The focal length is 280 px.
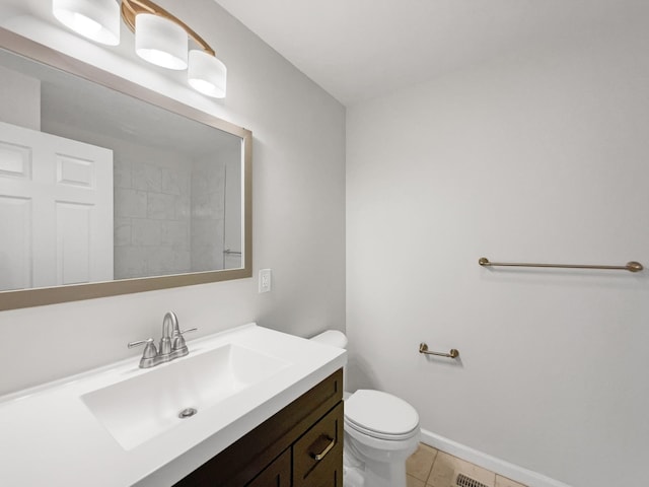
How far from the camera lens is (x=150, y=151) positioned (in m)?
1.02

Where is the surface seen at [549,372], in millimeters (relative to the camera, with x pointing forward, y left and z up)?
(1442, -1166, -671)

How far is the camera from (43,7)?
78 centimetres

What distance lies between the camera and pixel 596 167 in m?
1.33

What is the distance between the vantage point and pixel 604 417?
133 centimetres

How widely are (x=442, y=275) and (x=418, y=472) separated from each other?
113 centimetres

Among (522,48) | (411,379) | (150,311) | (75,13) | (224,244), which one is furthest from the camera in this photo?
(411,379)

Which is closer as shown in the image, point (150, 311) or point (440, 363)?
point (150, 311)

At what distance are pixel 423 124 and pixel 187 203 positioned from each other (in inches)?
58.8

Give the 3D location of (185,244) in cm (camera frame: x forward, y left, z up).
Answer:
(112, 56, 0)

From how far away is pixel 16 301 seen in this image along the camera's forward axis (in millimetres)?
727

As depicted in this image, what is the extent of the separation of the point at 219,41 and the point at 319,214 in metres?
1.03

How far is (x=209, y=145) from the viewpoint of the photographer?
1.20m

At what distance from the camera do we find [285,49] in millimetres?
1513

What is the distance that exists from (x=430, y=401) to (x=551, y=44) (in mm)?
2119

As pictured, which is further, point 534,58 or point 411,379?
point 411,379

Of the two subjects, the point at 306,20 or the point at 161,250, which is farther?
the point at 306,20

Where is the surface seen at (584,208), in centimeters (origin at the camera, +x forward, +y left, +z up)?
(135, -127, 17)

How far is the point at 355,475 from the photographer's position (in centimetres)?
146

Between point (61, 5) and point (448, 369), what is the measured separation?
7.46 feet

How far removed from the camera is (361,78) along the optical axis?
5.82 ft

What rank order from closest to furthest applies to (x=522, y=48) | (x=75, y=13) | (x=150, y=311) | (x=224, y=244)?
(x=75, y=13), (x=150, y=311), (x=224, y=244), (x=522, y=48)

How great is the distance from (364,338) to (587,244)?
1.39 metres
